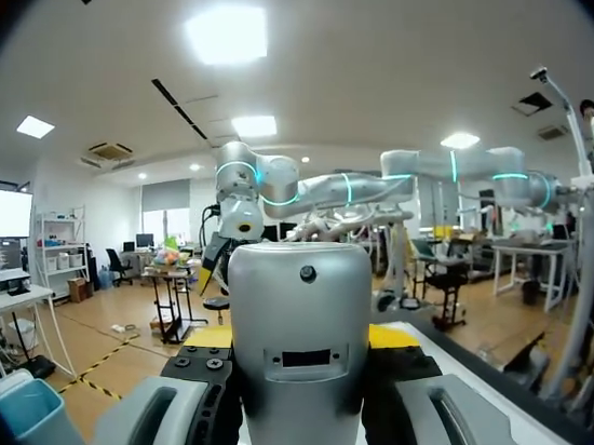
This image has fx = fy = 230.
Is the surface at (171, 159) in excess of 5.4 meters from the lens?
A) Yes B) No
B
Which is the far one, the surface at (323, 320) or the surface at (451, 250)?
A) the surface at (451, 250) B) the surface at (323, 320)
A
Give me the direct distance from the surface at (160, 156) to the surface at (367, 140).
A) 3.89 meters B) 2.65 meters
A
